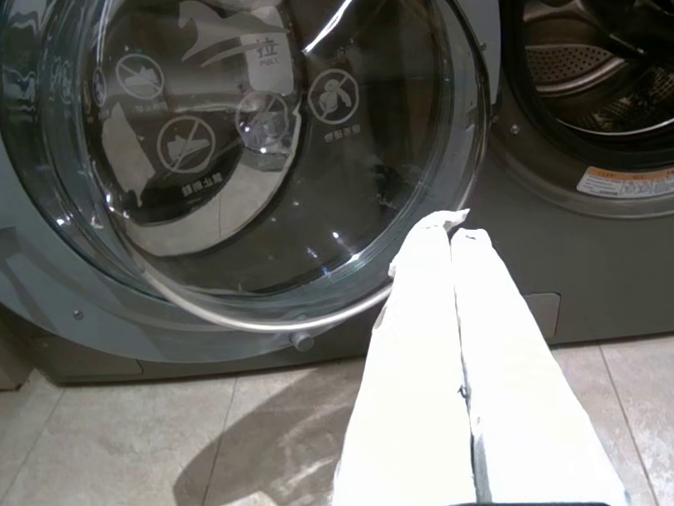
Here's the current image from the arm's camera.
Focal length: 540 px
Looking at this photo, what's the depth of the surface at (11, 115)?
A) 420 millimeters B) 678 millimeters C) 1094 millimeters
A) 420 millimeters
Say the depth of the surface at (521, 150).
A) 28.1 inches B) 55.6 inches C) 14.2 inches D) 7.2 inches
A) 28.1 inches
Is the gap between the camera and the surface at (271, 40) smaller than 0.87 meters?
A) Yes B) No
A) Yes
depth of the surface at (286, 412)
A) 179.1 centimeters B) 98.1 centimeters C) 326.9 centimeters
B) 98.1 centimeters
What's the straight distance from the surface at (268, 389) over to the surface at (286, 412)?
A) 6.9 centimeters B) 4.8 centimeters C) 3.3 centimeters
A) 6.9 centimeters
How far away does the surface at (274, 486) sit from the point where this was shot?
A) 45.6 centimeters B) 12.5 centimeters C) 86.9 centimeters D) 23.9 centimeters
C) 86.9 centimeters
